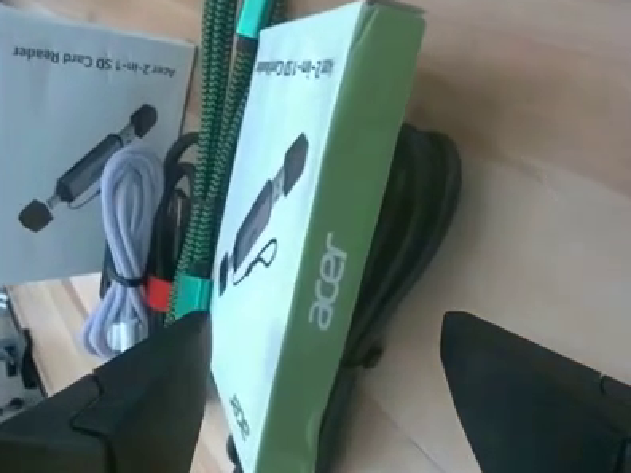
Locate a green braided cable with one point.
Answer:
[217,66]

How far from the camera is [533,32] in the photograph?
12.4cm

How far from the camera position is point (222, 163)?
0.638 ft

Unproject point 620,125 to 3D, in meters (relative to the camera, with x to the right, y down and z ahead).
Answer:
(0.064, -0.023, 0.112)

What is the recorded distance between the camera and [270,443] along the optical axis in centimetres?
12.6

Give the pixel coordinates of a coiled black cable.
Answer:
(413, 207)

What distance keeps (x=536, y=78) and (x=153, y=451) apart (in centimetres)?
11.4

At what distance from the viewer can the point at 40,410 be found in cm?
6.1

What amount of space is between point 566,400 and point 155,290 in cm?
19.1

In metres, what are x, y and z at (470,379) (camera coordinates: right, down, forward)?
(0.028, 0.026, 0.095)

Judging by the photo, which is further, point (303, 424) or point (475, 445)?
point (303, 424)

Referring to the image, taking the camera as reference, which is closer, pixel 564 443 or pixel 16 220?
pixel 564 443

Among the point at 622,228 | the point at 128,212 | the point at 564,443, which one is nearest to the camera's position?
the point at 564,443

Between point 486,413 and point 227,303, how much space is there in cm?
10.0

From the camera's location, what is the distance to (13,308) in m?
0.544

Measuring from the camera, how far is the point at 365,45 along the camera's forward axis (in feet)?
0.346

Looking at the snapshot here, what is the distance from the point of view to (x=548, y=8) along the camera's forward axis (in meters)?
0.122

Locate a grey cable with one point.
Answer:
(126, 254)

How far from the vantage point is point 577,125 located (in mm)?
119

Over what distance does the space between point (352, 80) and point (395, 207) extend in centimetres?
4.0
